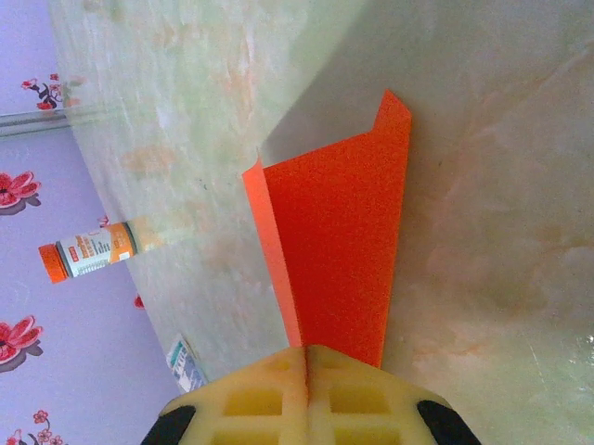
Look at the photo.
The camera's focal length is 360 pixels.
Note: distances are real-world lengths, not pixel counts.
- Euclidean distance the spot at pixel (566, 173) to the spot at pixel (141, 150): 0.323m
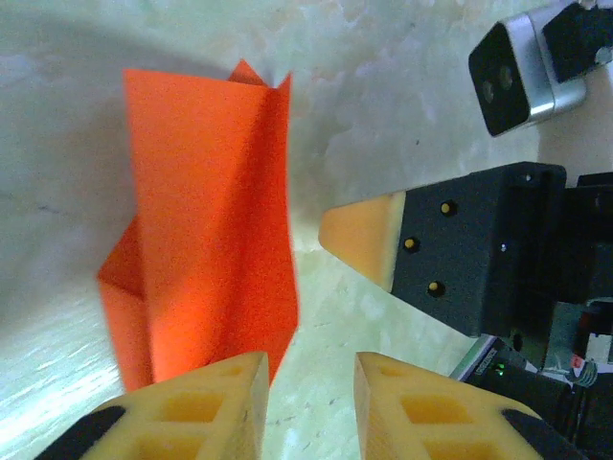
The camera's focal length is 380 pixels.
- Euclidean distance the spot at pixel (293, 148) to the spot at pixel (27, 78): 0.101m
